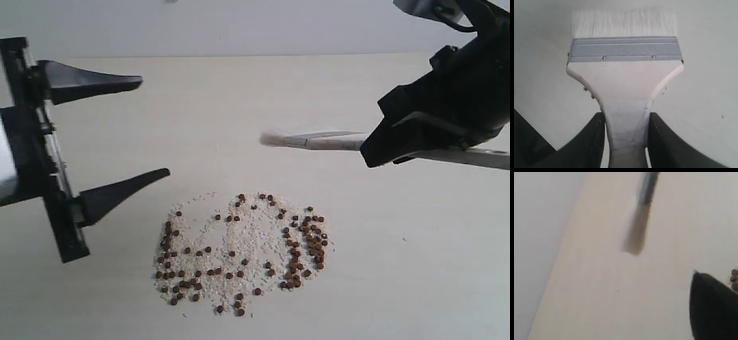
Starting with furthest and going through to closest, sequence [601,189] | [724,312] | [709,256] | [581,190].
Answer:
1. [581,190]
2. [601,189]
3. [709,256]
4. [724,312]

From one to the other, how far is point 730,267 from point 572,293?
324 mm

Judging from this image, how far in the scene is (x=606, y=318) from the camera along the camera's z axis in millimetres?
519

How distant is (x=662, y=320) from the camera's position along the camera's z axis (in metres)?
0.436

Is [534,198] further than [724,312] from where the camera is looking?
Yes

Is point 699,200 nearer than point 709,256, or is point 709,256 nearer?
point 709,256

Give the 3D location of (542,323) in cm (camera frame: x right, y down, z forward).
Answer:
(-16.3, 12.9, 65.4)

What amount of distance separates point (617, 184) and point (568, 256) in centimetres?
19.8

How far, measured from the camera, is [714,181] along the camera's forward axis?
0.496 metres

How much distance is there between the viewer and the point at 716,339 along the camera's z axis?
0.105 meters

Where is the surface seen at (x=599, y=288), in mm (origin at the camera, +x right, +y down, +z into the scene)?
(-46, 55, 574)

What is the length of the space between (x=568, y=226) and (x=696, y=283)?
721 mm

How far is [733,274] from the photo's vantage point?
38.5cm

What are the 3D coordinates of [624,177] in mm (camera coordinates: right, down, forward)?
(-2, -178, 736)

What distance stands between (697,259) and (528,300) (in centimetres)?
38.0

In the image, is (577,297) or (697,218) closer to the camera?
(697,218)

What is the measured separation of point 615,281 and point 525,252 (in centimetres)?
25.0

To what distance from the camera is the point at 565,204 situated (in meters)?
0.829

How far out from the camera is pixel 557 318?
62.2 centimetres

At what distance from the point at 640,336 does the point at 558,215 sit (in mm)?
443

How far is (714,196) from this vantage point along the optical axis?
18.88 inches

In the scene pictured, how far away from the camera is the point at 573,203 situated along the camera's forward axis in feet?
2.798

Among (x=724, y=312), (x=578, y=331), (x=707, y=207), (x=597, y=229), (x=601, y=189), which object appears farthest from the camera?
(x=601, y=189)
